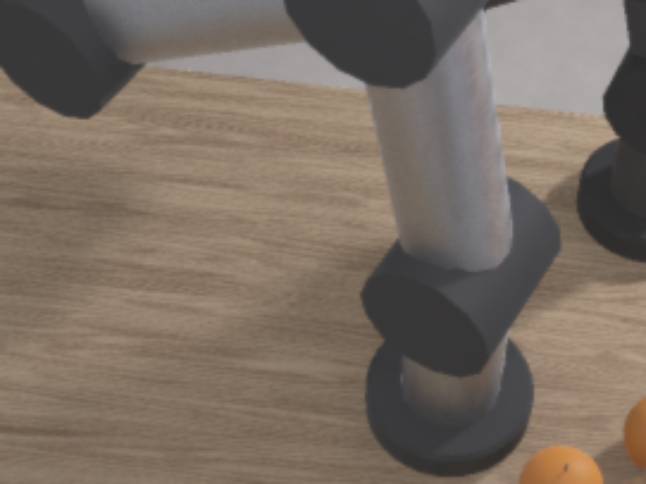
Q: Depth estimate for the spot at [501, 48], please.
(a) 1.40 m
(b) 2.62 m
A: (b)
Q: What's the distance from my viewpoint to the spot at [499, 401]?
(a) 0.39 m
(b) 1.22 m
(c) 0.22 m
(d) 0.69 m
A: (b)
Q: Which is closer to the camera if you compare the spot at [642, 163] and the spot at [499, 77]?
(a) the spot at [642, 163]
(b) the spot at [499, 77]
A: (a)
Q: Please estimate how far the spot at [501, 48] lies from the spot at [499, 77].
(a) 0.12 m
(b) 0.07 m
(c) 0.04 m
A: (b)
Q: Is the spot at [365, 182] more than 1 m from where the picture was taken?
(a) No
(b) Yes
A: (b)
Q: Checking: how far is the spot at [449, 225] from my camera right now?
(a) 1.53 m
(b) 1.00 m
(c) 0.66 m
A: (b)
